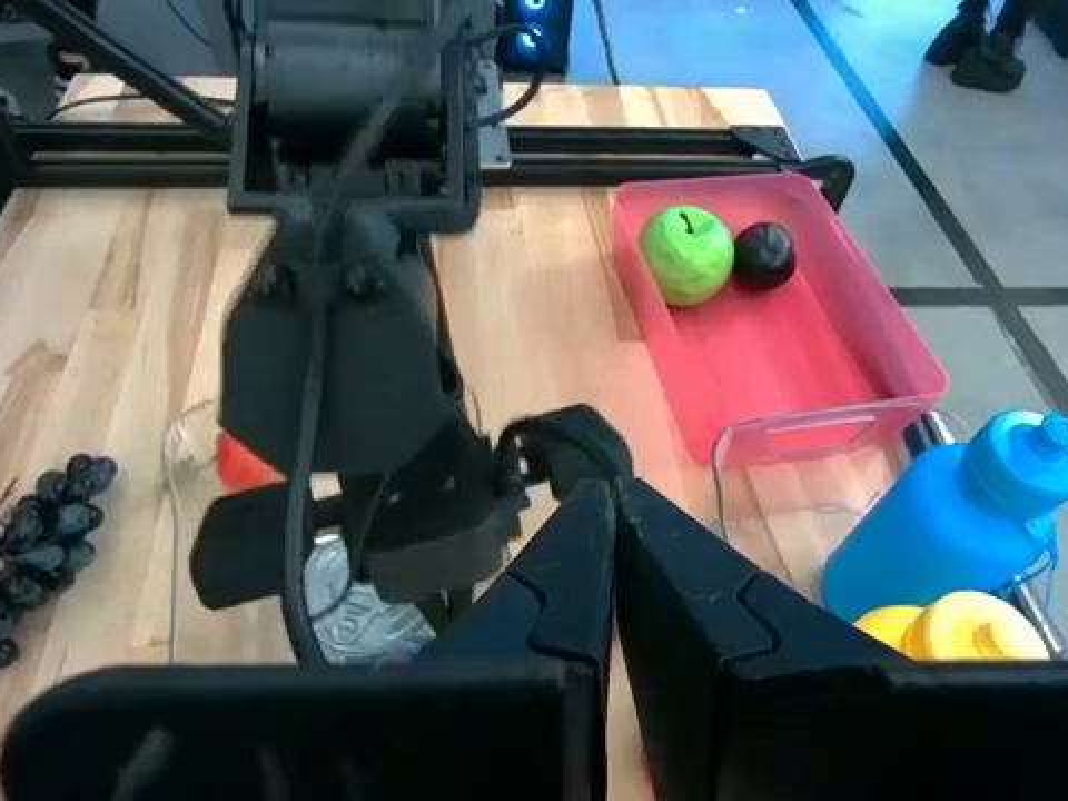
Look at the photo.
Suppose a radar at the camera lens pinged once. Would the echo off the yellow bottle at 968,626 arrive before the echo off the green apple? yes
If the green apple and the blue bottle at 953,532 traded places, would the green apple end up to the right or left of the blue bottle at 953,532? right
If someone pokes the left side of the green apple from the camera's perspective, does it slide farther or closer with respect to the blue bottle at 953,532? closer
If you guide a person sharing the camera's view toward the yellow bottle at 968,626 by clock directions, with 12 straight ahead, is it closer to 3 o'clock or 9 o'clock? 3 o'clock
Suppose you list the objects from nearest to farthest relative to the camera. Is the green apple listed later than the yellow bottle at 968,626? yes
